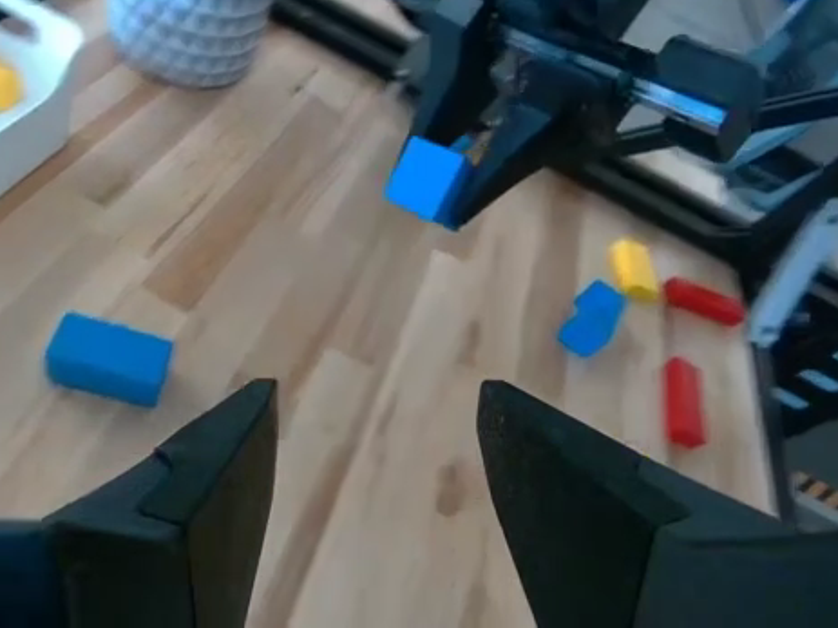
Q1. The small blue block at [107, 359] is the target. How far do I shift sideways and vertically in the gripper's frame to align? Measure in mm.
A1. 132 mm to the left; 77 mm down

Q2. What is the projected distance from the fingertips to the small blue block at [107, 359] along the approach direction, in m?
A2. 0.187 m

